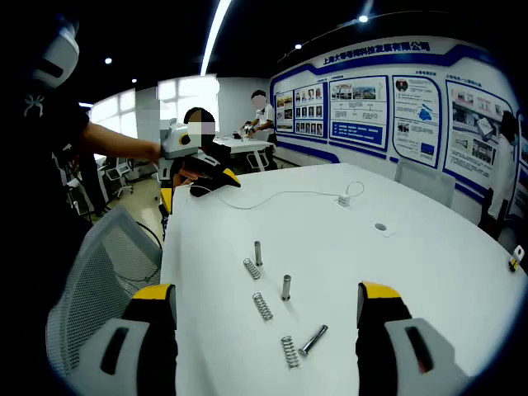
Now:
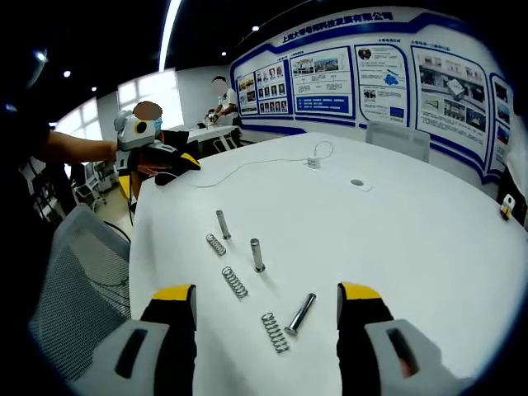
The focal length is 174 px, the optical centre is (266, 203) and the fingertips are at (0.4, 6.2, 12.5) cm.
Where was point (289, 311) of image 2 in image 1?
[304, 337]
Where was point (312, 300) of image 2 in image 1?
[324, 330]
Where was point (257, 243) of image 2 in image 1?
[289, 279]
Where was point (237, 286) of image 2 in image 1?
[264, 310]
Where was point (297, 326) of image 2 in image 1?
[308, 349]
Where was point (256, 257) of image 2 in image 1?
[285, 289]
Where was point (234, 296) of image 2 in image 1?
[261, 318]
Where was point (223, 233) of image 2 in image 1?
[256, 260]
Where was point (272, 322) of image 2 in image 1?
[289, 344]
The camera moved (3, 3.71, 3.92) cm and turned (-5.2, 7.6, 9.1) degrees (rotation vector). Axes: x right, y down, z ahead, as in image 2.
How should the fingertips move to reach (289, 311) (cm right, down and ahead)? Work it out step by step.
In image 1: (304, 337)
Lens distortion: too large to triangulate
Depth ≈ 18.3 cm
Right of the camera ≈ 2.8 cm
Down from the camera ≈ 13.2 cm
From the fingertips = (right, down, depth) − fingertips = (2.8, 13.2, 18.3) − (0.4, 6.2, 12.5) = (2.4, 7.0, 5.8) cm
Between the fingers? no
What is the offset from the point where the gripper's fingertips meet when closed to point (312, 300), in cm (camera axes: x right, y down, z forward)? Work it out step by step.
In image 1: (324, 330)
Lens distortion: too large to triangulate
Depth ≈ 18.7 cm
Right of the camera ≈ 5.7 cm
Down from the camera ≈ 12.0 cm
From the fingertips = (right, down, depth) − fingertips = (5.7, 12.0, 18.7) − (0.4, 6.2, 12.5) = (5.3, 5.8, 6.2) cm
Between the fingers? no
